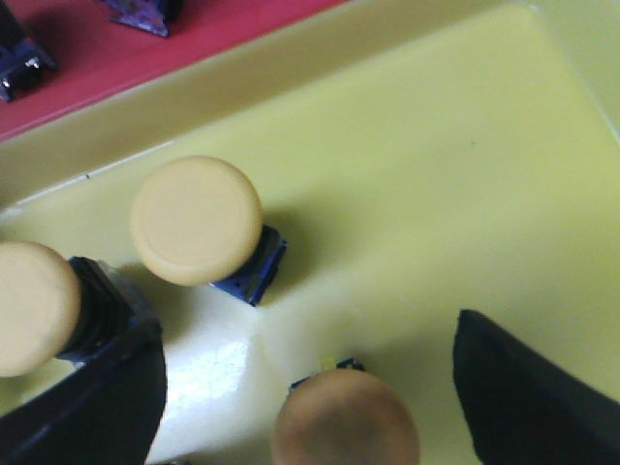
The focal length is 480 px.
alignment offset from the gripper axis to the yellow cap at pixel (x=197, y=213) (inches; count right and down as positive)	-1.4, -1.0
